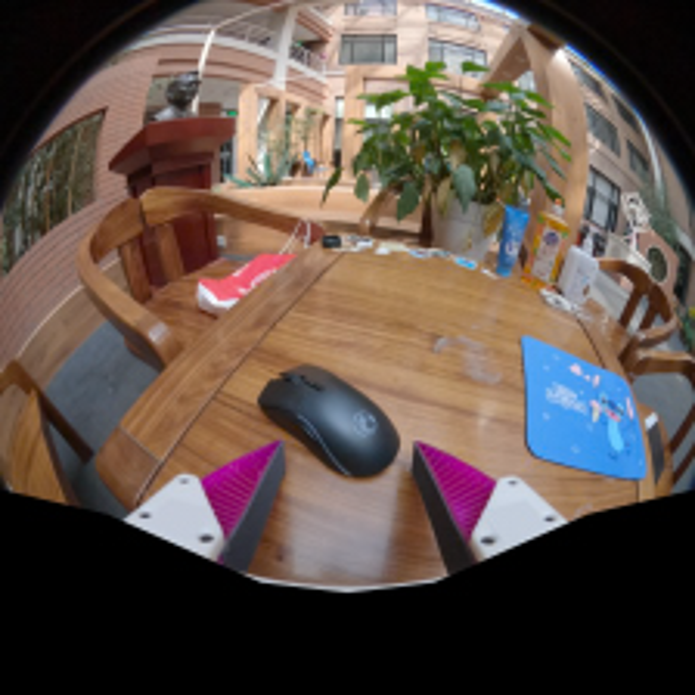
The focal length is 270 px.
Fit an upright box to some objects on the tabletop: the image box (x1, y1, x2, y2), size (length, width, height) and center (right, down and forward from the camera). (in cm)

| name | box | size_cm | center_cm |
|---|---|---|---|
| black computer mouse | [258, 366, 400, 478] | [11.3, 5.1, 3.8] | [-1.6, 5.6, 20.3] |

